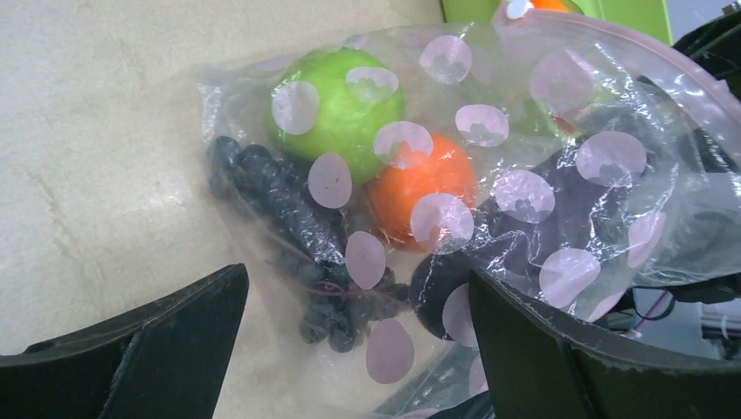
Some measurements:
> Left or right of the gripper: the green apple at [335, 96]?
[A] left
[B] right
A
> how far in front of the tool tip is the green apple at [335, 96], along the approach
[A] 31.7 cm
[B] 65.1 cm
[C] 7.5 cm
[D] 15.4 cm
C
